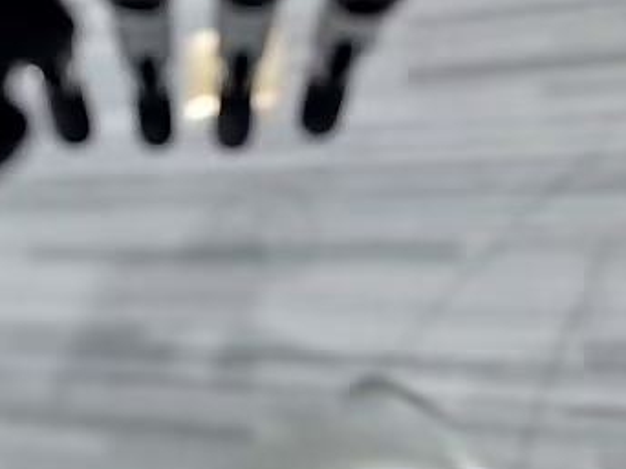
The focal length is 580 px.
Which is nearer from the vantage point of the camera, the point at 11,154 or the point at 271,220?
the point at 11,154

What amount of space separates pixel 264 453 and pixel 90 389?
0.641 ft

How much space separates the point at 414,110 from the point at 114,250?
0.367 meters

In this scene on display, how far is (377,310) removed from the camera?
60.0cm

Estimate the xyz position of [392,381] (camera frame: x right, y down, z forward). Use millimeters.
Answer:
(73, 141, 578)

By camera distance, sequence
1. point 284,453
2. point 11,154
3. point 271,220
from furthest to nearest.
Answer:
point 271,220 > point 284,453 > point 11,154

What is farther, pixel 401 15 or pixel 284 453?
pixel 401 15

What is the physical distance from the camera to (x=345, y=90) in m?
0.156

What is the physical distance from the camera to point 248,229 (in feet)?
2.074

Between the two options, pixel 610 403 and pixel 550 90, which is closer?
pixel 610 403

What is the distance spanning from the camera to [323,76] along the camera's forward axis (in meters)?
0.148

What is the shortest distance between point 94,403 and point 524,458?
41.3 cm

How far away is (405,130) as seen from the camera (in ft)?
2.141

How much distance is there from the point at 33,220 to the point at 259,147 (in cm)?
28.5

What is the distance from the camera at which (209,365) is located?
23.13 inches

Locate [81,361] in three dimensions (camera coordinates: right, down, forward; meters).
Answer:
(-0.250, 0.139, 0.595)

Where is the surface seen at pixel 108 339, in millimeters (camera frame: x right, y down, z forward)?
(-221, 115, 601)

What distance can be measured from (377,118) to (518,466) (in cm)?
36.4

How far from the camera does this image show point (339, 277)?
0.612 meters

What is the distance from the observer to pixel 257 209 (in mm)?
638

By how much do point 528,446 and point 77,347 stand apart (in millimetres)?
449

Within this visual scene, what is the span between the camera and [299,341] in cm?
59.3

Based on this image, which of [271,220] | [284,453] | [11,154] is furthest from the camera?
[271,220]
